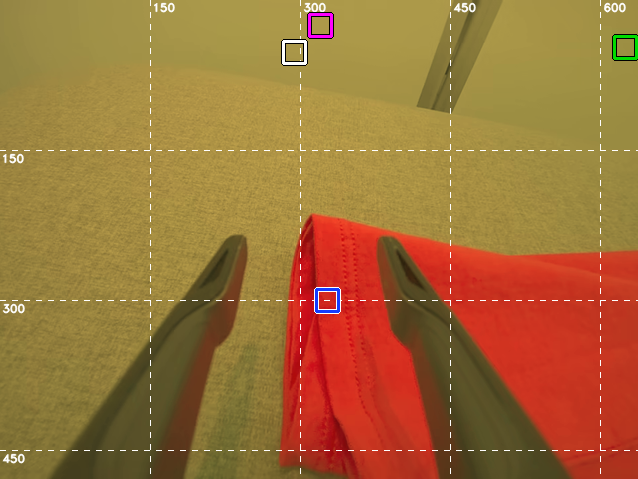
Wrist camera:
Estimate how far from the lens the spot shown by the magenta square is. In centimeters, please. 54.8 cm
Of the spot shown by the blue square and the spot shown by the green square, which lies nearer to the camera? The spot shown by the blue square
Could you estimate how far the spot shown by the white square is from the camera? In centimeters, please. 58.0 cm
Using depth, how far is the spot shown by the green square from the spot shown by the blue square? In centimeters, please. 76.0 cm
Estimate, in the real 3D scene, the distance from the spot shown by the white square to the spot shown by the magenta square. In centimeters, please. 6.5 cm
